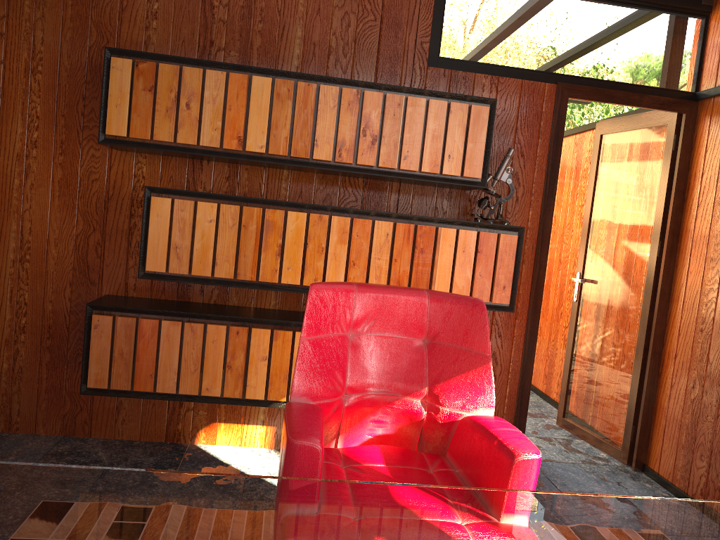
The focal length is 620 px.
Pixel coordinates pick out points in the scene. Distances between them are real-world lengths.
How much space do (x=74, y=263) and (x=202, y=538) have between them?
2222 millimetres

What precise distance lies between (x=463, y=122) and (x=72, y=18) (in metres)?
1.80

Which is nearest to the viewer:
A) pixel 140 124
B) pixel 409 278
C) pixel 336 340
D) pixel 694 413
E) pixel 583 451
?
pixel 336 340

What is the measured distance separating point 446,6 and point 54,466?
263cm

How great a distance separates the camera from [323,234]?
267 centimetres

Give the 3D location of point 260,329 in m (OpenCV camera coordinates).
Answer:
(-0.43, 0.26, 2.68)

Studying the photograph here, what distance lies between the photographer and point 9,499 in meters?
1.03

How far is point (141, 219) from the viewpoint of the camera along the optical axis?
2.89 meters

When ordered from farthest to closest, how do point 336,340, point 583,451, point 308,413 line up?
point 583,451 → point 336,340 → point 308,413

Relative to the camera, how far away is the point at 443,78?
2.99 m

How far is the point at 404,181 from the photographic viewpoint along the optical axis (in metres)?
2.89

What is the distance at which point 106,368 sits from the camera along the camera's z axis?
8.60 ft

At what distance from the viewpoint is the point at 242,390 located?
2.69 meters

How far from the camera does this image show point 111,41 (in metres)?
2.80

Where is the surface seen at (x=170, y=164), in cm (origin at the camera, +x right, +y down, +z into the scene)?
(-88, -49, 288)

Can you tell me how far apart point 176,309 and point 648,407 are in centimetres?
243

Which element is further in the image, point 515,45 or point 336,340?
point 515,45

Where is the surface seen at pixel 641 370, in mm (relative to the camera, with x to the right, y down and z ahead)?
(1495, 532, 3311)

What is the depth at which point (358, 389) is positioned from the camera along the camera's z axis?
1928mm

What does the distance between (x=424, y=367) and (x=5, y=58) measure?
231 centimetres

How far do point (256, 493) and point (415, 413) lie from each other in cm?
87

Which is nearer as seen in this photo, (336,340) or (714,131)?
(336,340)

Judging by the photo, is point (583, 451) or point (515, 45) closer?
point (515, 45)
